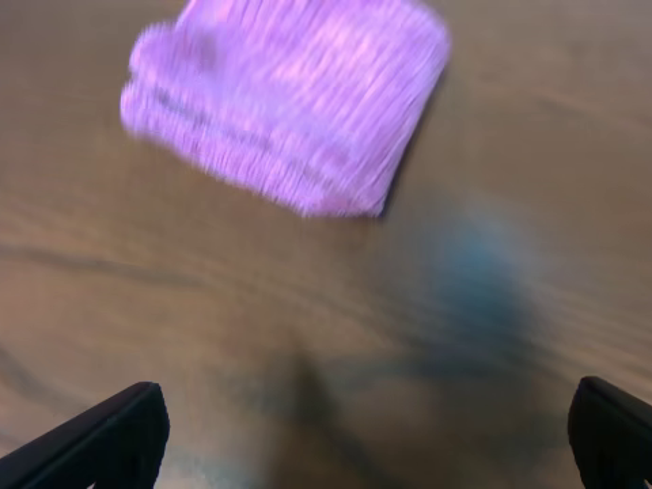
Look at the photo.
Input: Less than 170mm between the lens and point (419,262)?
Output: No
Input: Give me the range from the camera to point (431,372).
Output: 193mm
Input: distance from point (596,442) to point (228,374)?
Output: 150mm
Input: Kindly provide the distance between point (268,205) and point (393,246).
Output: 69mm
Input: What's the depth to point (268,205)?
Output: 236mm
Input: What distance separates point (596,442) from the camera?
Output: 76mm
